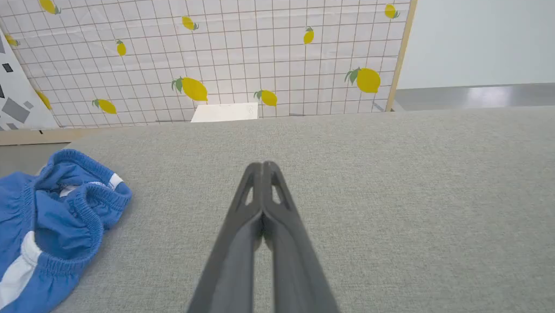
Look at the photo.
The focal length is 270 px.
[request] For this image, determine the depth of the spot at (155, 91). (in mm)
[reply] 869
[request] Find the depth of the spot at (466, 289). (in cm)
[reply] 20.5
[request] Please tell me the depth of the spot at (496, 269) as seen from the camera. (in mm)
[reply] 216
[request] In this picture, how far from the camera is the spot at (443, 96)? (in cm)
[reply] 114.3
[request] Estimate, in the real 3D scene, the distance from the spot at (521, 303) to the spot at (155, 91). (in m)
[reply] 0.956
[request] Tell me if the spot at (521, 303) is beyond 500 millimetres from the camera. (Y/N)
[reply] N
